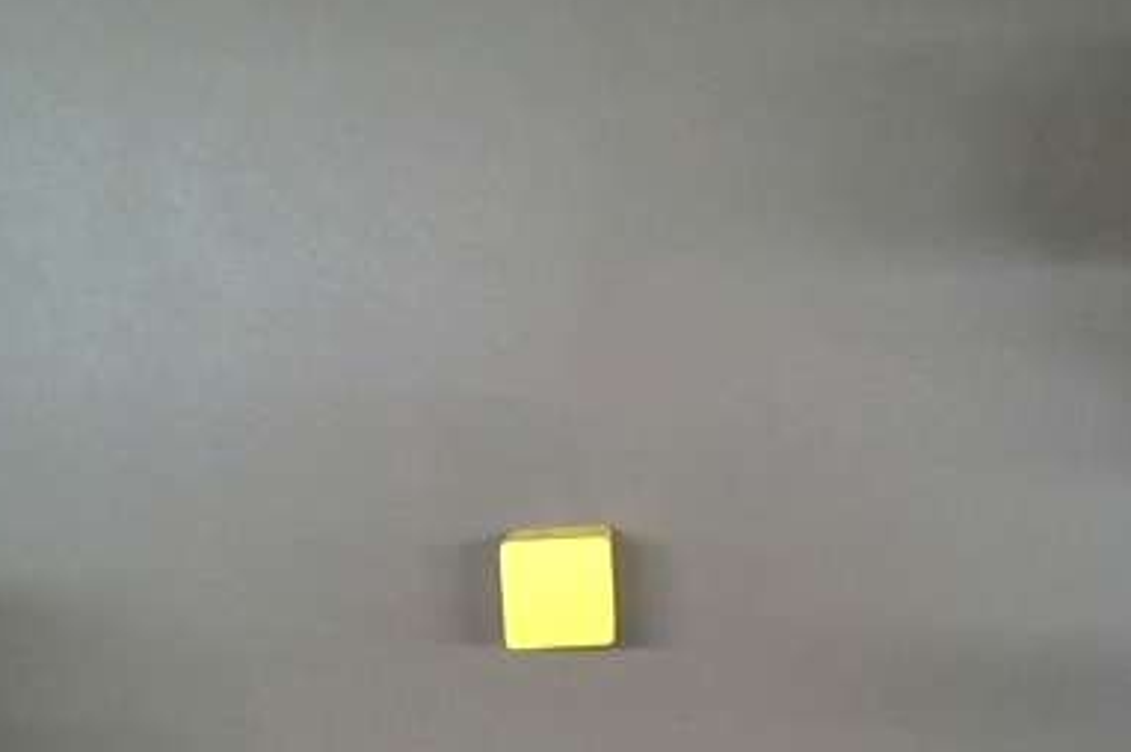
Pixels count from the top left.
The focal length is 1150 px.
Test: the yellow block width greater than 30 mm?

Yes

How far off is the yellow block from whoever took this picture?

516 mm

